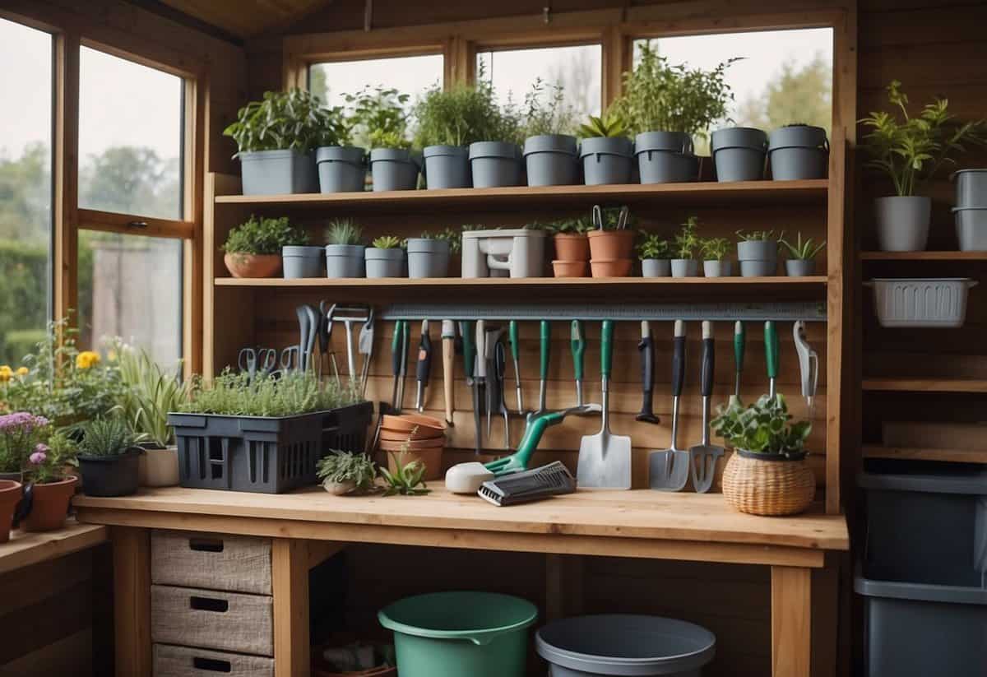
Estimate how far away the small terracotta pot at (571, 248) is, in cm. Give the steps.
Opposite edges: (554, 247), (588, 247)
Physical size across the view ≈ 10.2 cm
Apparent size = 588 - 554 = 34 px
Focal length ≈ 1030 px
Depth = focal length * physical size / apparent size = 1030 * 10.2 / 34 = 309.0 cm
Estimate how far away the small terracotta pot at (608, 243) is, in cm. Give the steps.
Opposite edges: (588, 245), (633, 245)
Physical size across the view ≈ 13.1 cm
Apparent size = 633 - 588 = 45 px
Depth = focal length * physical size / apparent size = 1030 * 13.1 / 45 = 299.8 cm
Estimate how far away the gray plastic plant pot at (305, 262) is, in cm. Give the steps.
Opposite edges: (282, 262), (323, 262)
Physical size across the view ≈ 13.2 cm
Apparent size = 323 - 282 = 41 px
Depth = focal length * physical size / apparent size = 1030 * 13.2 / 41 = 331.6 cm
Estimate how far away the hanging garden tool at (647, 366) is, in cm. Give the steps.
Opposite edges: (648, 321), (648, 423)
Physical size across the view ≈ 30.9 cm
Apparent size = 423 - 321 = 102 px
Depth = focal length * physical size / apparent size = 1030 * 30.9 / 102 = 312.0 cm
